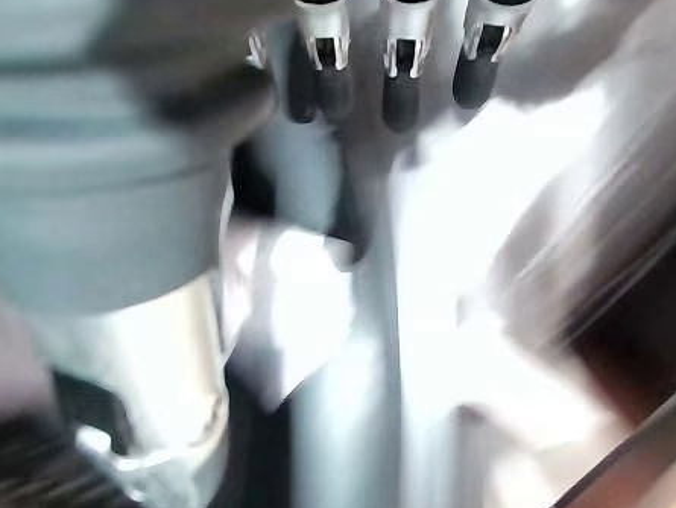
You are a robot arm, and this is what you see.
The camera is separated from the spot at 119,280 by 66 mm.
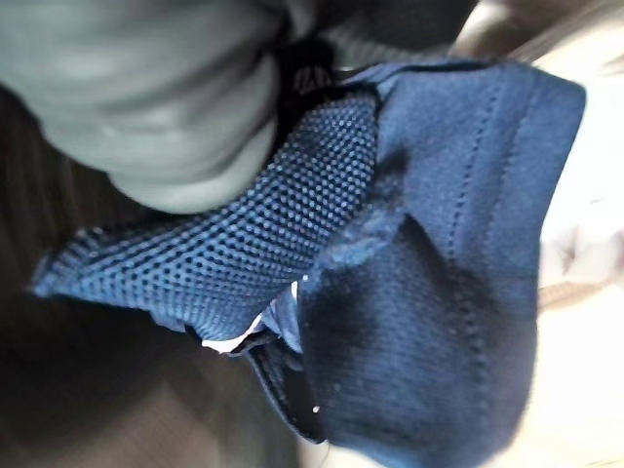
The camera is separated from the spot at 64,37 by 37 mm.
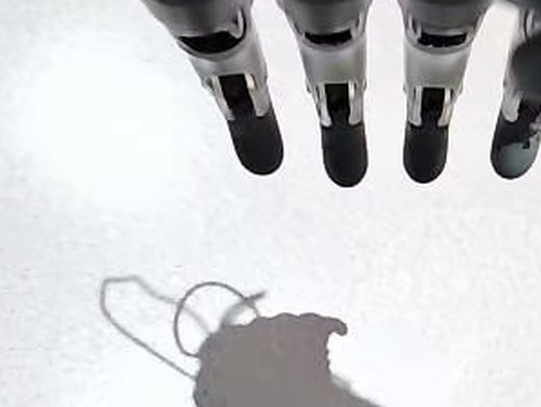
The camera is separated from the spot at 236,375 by 507 mm.
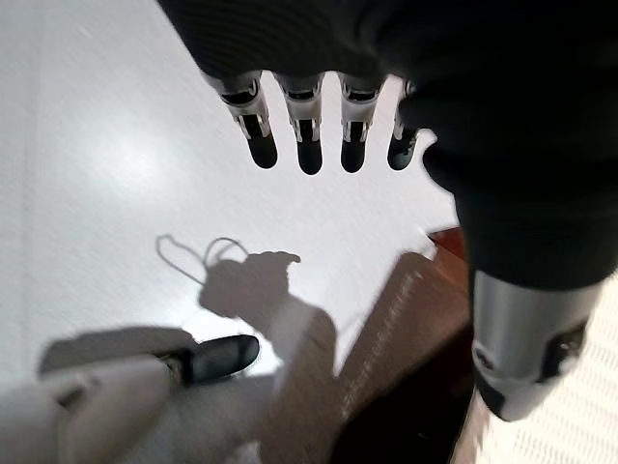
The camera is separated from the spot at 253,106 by 135 mm.
